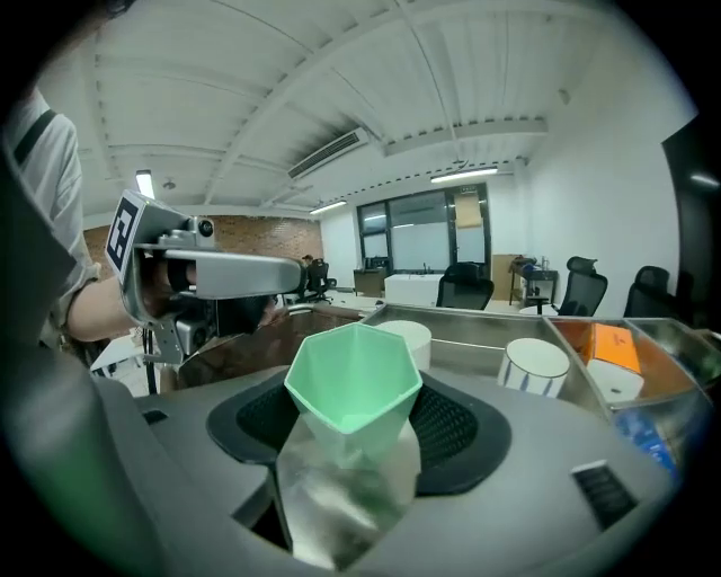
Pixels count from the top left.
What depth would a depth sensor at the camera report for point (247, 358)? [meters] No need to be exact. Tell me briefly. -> Roughly 0.4 m from the viewpoint.
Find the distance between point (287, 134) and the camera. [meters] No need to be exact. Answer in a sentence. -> The depth is 1.7 m.
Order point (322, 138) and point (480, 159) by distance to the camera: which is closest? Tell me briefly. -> Point (322, 138), by the look of it.
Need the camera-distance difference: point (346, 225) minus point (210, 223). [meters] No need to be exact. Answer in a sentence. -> It's 4.6 m deeper.
